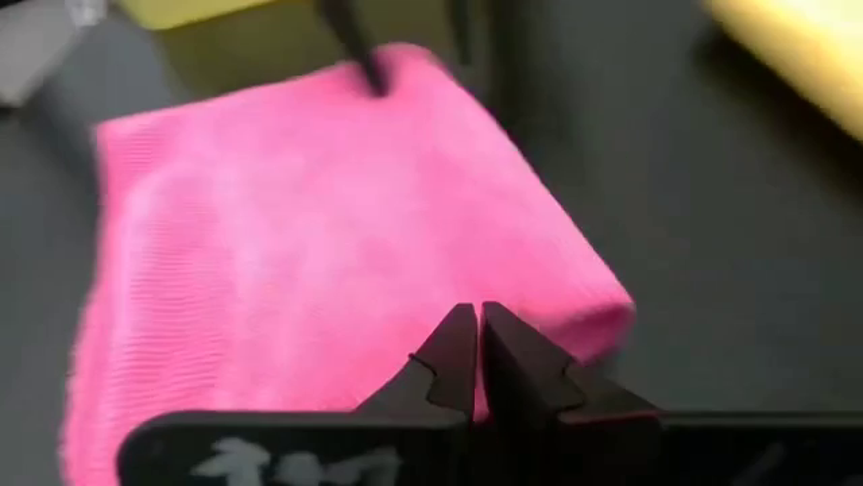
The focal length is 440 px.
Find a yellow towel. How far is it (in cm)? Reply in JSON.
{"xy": [801, 34], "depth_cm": 14.2}
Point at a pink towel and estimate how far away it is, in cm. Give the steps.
Position in the image: (321, 209)
Opposite edges: (85, 310), (544, 188)
Size in pixels = √((544 - 85)² + (310 - 188)²) = 475 px
True size ≈ 17.0 cm
Distance = focal length × true size / size in pixels = 440 × 17.0 / 475 = 15.7 cm
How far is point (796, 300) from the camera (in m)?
0.116
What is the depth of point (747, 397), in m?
0.106
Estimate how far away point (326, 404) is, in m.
0.120
